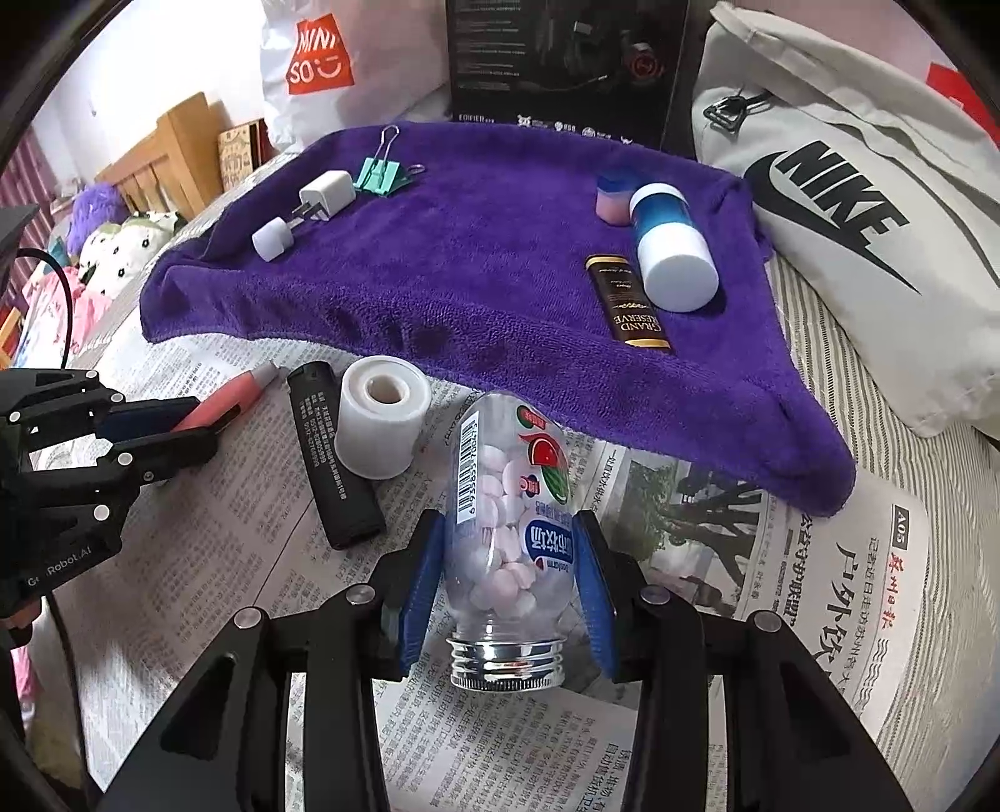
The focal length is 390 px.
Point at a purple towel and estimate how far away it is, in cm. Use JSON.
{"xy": [460, 275], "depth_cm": 17.7}
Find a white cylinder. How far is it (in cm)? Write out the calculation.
Pixel: (383, 393)
Opposite edges: (375, 479), (390, 356)
Span in the image = √((390 − 375)² + (479 − 356)²) = 124 px
True span ≈ 4.0 cm
Depth = focal length × true span / span in the image = 390 × 4.0 / 124 = 12.6 cm
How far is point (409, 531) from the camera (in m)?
0.12
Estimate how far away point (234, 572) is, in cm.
11.0
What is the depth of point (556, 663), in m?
0.08
